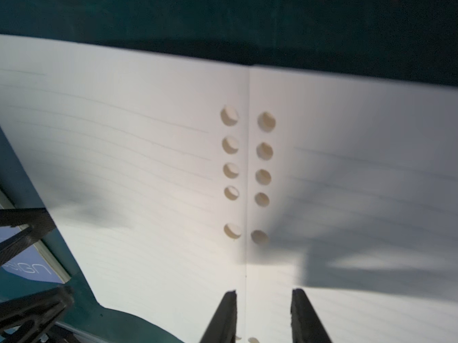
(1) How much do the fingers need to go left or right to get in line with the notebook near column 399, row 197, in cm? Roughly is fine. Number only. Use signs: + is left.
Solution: -4
